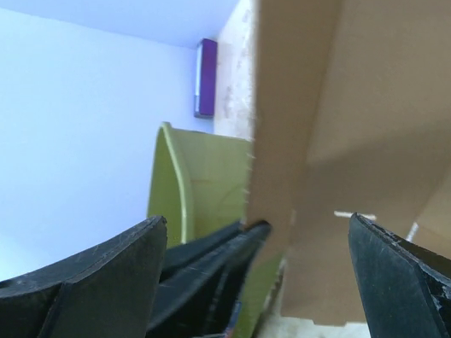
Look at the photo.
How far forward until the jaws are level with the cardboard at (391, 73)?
7.5 cm.
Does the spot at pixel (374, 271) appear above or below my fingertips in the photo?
Below.
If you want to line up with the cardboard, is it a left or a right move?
Right.
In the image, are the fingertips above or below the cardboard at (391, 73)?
Below.
